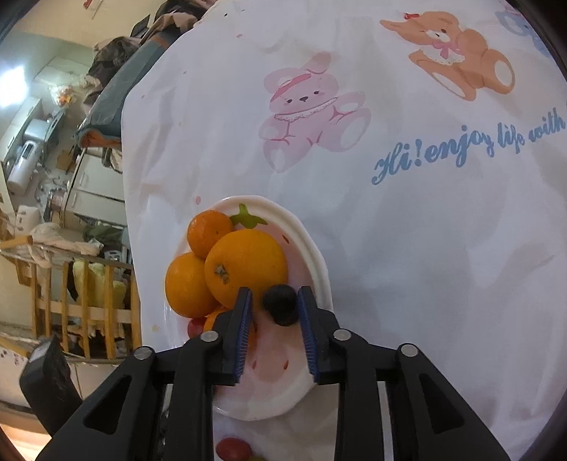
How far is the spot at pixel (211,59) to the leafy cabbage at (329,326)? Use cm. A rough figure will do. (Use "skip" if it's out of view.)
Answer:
skip
